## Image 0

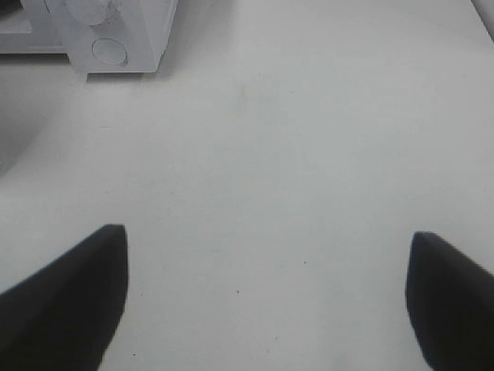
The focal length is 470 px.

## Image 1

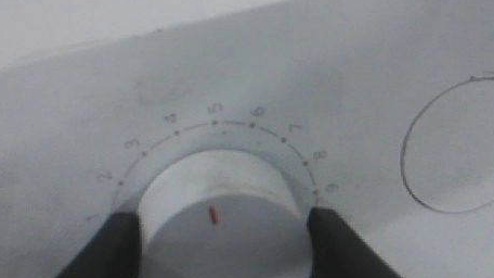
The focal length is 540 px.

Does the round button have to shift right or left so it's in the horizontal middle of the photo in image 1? left
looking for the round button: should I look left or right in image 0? left
